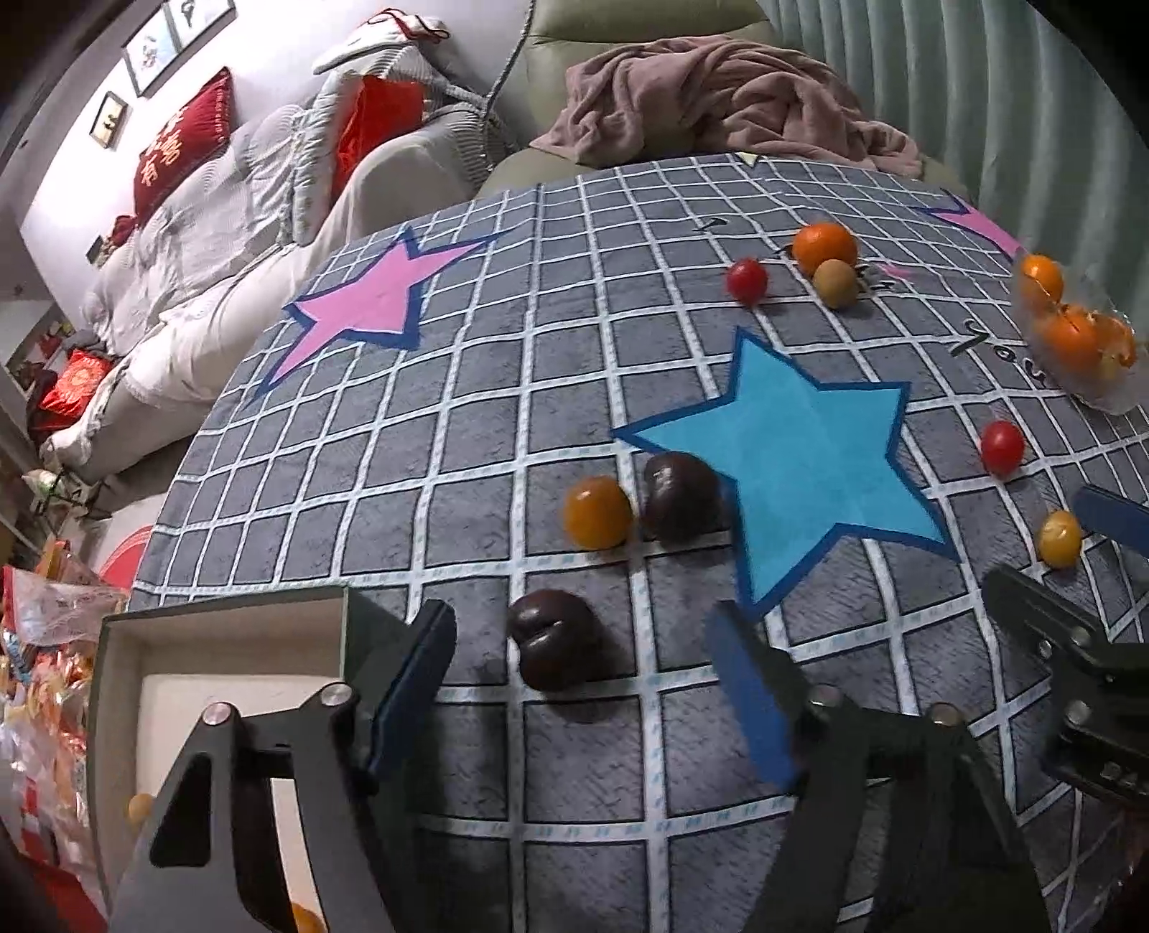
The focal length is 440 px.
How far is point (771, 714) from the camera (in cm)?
6.9
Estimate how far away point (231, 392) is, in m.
0.272
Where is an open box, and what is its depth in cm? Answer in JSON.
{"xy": [223, 632], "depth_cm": 13.0}
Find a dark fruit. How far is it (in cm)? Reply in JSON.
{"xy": [557, 646], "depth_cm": 11.0}
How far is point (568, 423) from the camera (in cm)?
17.8
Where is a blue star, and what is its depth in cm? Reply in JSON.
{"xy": [805, 460], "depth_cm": 14.7}
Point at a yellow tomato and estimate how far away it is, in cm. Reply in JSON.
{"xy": [598, 514], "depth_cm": 13.3}
